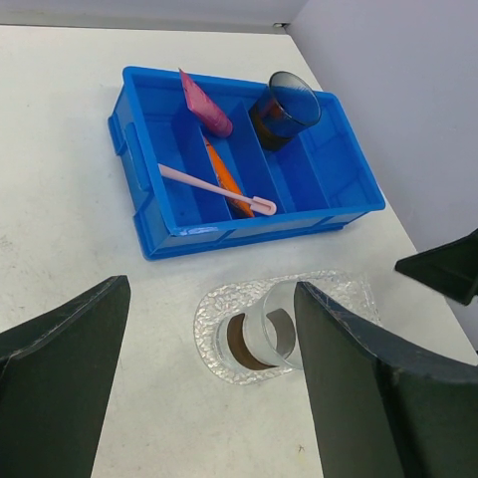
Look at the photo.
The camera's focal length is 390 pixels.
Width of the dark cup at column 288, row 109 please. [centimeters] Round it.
~7cm.
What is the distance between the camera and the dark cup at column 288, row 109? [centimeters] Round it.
~52cm.
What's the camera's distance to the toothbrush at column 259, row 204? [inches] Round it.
~17in.
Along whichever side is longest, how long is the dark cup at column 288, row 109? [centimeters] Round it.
~9cm.
